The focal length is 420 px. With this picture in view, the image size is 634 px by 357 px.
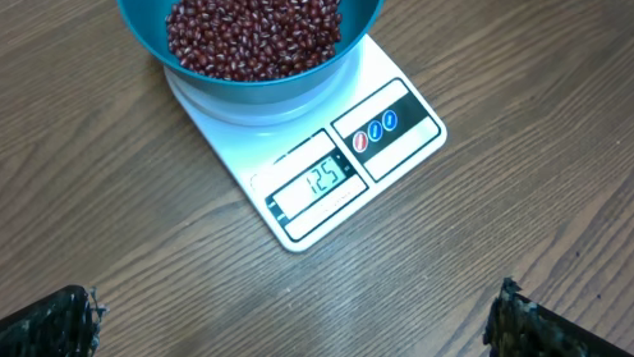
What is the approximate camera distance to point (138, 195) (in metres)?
0.305

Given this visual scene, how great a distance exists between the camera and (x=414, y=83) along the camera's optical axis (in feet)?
1.136

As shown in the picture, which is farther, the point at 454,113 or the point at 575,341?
the point at 454,113

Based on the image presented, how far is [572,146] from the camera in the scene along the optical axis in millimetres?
339

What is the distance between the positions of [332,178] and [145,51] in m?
0.193

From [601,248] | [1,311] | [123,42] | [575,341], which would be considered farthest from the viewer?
[123,42]

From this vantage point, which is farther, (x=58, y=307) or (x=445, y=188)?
(x=445, y=188)

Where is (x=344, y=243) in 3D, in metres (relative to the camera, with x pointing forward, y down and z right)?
(0.305, 0.047, 0.019)

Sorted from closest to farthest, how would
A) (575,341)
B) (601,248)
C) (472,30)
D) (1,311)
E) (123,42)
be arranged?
(575,341) < (1,311) < (601,248) < (123,42) < (472,30)

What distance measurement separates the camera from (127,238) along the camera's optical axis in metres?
0.295

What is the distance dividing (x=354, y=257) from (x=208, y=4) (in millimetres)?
211

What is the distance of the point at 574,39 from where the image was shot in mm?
368

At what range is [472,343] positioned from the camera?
0.962 ft

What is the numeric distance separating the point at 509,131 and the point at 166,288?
289mm

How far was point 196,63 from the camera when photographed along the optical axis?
28.2 centimetres

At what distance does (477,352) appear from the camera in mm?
292

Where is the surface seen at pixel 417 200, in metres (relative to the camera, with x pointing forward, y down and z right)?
(0.318, 0.016, 0.075)

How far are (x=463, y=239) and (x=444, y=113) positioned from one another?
10.2 centimetres

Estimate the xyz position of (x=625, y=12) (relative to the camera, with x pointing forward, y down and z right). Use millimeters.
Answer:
(380, -150, 278)

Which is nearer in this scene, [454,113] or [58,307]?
[58,307]

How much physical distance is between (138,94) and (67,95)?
5.8 centimetres

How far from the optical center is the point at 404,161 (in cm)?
31.1

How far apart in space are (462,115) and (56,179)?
321 mm
